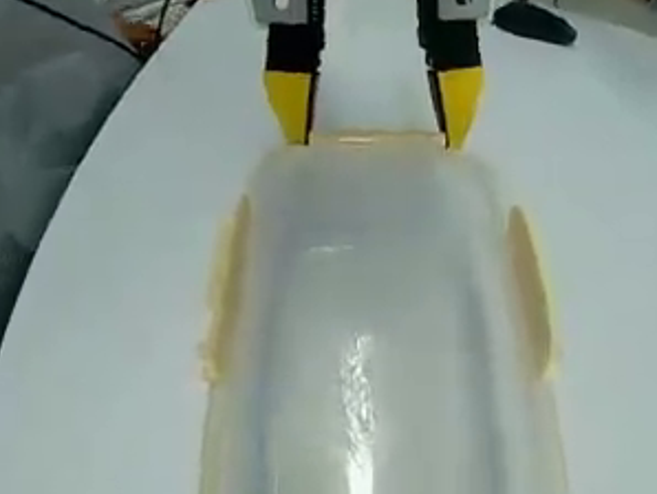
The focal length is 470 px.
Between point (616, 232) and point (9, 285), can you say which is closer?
point (616, 232)

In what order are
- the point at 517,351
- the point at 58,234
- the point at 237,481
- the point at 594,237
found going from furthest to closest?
the point at 58,234, the point at 594,237, the point at 517,351, the point at 237,481

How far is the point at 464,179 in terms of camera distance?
29.5cm

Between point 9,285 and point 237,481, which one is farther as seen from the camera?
point 9,285

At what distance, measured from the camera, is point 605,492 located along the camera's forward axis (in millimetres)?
164

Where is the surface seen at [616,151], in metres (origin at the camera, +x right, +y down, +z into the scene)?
(0.232, -0.093, 0.330)

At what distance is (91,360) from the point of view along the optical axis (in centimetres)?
22.3

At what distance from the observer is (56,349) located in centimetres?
22.9

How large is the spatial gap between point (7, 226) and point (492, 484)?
382 millimetres

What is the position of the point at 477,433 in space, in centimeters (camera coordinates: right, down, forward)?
(6.7, 8.2, 18.8)

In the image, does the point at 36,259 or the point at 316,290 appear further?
the point at 36,259

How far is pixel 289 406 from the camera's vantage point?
0.201 metres

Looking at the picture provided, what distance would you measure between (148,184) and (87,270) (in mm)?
77

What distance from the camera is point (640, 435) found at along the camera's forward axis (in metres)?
0.180

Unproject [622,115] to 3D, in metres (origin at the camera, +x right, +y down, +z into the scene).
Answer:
(0.271, -0.143, 0.370)

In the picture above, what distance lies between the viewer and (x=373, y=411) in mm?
198

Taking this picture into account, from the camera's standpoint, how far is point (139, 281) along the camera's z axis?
0.256 metres

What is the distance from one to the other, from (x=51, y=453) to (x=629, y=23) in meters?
3.948

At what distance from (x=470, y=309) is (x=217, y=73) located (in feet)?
1.064

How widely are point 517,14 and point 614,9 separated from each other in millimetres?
3532

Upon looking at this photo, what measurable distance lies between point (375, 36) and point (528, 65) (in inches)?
6.15

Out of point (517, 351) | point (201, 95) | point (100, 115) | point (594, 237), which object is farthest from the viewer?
point (100, 115)

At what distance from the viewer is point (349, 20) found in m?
0.485
